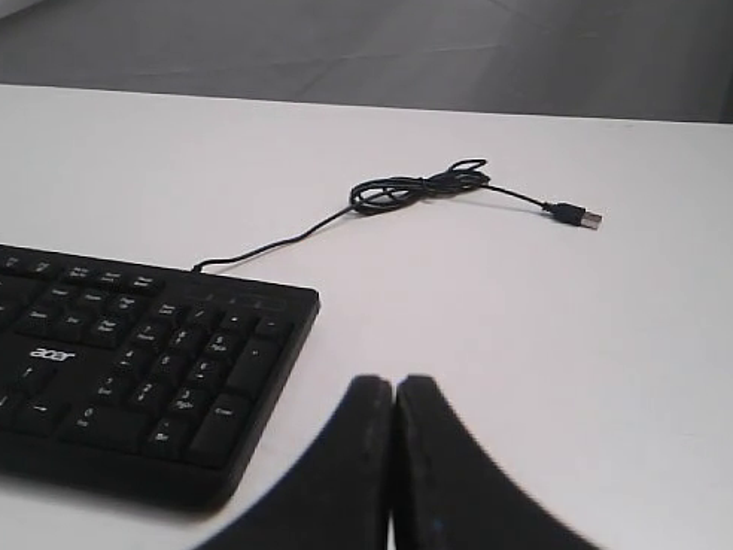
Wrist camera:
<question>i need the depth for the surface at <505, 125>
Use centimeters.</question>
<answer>Looks like 65 cm.</answer>
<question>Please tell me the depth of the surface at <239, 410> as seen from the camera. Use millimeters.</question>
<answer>Maybe 329 mm.</answer>
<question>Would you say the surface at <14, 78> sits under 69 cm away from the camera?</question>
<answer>No</answer>
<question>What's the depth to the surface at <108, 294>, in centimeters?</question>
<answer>39 cm or so.</answer>
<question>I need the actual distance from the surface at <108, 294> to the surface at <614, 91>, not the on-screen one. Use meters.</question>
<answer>approx 0.90 m</answer>
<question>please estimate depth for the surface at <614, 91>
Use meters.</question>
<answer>That's 1.08 m.</answer>
